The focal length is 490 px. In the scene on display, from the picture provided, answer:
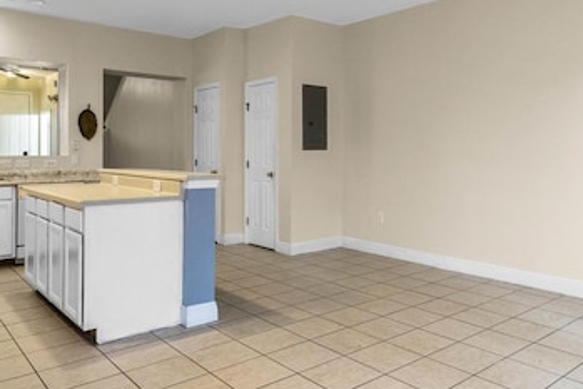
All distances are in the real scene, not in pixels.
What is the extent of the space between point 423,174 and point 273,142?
6.25ft

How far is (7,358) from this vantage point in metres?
3.23

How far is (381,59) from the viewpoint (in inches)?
216

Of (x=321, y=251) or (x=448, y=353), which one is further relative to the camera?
(x=321, y=251)

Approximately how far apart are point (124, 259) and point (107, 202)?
392 millimetres

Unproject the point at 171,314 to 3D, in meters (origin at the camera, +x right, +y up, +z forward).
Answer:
(-0.79, -0.80, 3.62)

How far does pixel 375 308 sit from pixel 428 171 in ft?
5.97

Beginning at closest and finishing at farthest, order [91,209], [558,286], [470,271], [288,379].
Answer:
[288,379], [91,209], [558,286], [470,271]

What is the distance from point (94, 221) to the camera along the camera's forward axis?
327 centimetres

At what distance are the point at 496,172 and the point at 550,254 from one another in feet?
2.82

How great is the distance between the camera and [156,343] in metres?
3.38

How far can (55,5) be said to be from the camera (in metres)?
5.54

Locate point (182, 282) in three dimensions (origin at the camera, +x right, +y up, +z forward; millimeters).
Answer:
(-721, -593, 3624)

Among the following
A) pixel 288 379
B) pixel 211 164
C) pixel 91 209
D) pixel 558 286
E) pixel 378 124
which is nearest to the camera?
pixel 288 379

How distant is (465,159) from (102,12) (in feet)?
14.3

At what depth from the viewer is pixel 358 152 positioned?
5.89 metres

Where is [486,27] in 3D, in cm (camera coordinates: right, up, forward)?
(187, 159, 433)

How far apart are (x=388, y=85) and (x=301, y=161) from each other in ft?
4.41

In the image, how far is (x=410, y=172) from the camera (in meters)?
5.26

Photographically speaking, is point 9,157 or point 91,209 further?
point 9,157

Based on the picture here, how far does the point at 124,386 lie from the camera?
2.80m

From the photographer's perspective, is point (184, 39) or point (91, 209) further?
point (184, 39)

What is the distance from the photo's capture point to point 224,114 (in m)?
6.36
